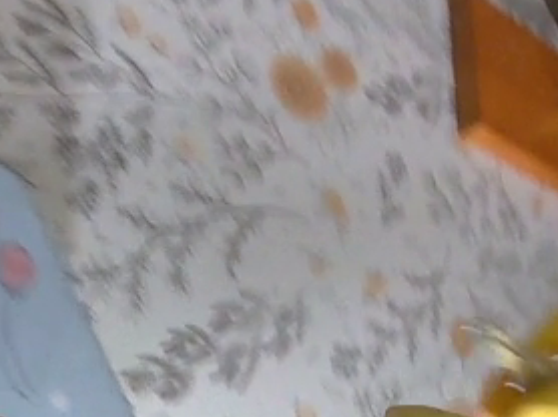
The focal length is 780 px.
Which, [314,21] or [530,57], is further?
[530,57]

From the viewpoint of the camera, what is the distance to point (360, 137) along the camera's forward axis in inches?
17.70

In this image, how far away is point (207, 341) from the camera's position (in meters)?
0.332

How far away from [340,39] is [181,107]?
142mm

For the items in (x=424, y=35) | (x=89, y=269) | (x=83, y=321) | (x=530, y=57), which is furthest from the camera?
(x=530, y=57)

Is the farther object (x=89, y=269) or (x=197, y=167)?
(x=197, y=167)

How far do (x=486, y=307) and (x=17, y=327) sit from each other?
1.081 ft

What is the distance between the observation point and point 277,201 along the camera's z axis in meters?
0.388

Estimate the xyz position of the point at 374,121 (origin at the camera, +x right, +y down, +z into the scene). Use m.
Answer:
(0.054, -0.051, 0.463)

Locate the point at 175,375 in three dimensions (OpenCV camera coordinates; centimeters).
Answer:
(-4.2, 6.7, 31.6)

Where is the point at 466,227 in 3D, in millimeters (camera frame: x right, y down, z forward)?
(111, 11, 486)

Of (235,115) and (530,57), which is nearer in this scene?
(235,115)

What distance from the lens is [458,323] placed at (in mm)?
448

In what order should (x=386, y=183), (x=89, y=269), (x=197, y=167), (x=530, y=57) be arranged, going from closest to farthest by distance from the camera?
1. (x=89, y=269)
2. (x=197, y=167)
3. (x=386, y=183)
4. (x=530, y=57)

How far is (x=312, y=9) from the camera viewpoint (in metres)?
0.462

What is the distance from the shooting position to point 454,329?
0.444 meters

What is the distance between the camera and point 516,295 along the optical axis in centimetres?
49.4

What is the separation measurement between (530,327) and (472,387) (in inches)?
3.06

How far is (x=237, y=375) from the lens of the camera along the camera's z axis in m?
0.337

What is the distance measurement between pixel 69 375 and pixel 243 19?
0.262 meters

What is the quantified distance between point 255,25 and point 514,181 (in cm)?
22.0

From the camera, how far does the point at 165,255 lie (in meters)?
0.332

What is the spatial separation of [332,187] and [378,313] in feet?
0.226
